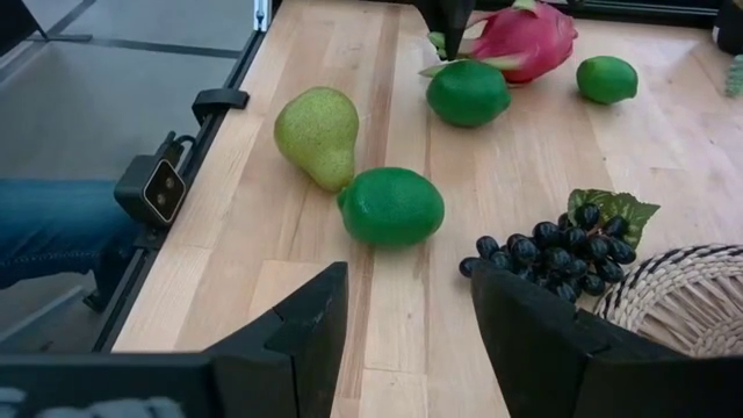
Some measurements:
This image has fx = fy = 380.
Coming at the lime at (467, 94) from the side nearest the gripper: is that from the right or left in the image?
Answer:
left
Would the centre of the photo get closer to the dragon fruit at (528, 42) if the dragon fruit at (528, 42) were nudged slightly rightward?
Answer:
no
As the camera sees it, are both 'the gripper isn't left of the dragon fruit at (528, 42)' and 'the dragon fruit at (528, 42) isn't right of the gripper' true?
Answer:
no
